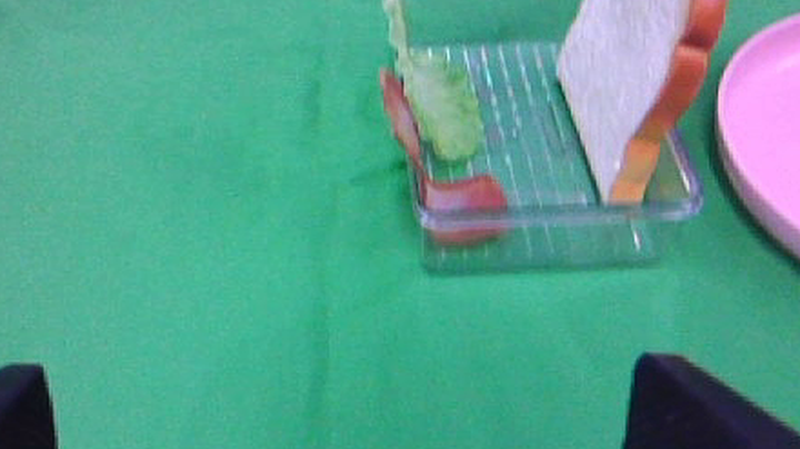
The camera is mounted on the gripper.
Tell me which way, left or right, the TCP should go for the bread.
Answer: right
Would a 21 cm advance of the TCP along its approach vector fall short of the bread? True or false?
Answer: true
